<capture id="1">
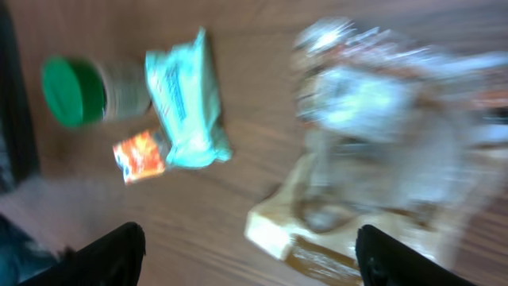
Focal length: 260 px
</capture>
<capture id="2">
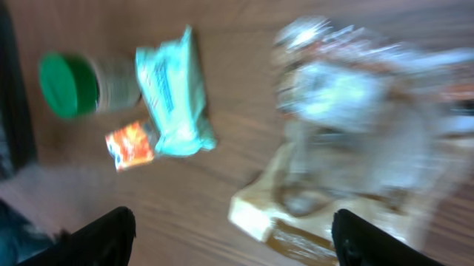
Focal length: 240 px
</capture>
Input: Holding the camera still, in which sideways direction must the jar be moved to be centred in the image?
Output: Right
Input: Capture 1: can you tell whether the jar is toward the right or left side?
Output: Left
